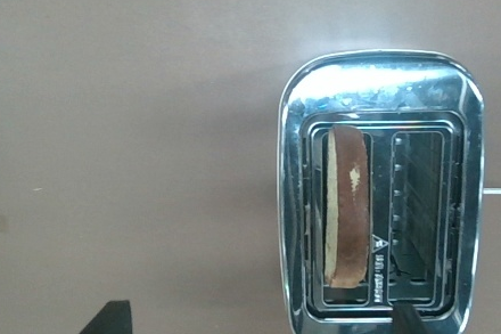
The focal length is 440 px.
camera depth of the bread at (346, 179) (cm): 26.5
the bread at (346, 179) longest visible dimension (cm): 10.7
